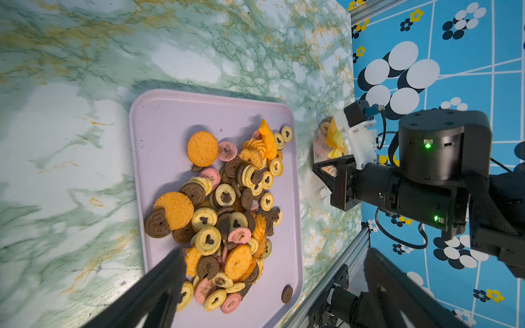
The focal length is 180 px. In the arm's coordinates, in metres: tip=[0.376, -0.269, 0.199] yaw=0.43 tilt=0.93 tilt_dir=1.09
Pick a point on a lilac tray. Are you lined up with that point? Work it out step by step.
Lilac tray: pixel (168, 114)
Spot straight below the gripper: (164, 206)
Offset right in the picture ~ 0.005 m
Offset up in the picture ~ 0.101 m
Picture right, in the arm's axes = (cos(yaw), sin(yaw)) = (cos(0.43), sin(0.43)) = (0.909, 0.417)
Picture up, in the arm's axes = (-sin(yaw), cos(yaw)) = (-0.417, 0.909)
Move = offset right * picture right + offset up * picture up = 0.005 * (0.909, 0.417) + 0.101 * (-0.417, 0.909) = (-0.038, 0.094) m
Target = tip + move = (0.376, -0.269) + (-0.038, 0.094) = (0.338, -0.175) m
Length of the move = sqrt((-0.038)**2 + 0.094**2) = 0.101 m
Lined up (within 0.02 m)? 0.101 >= 0.02, so no
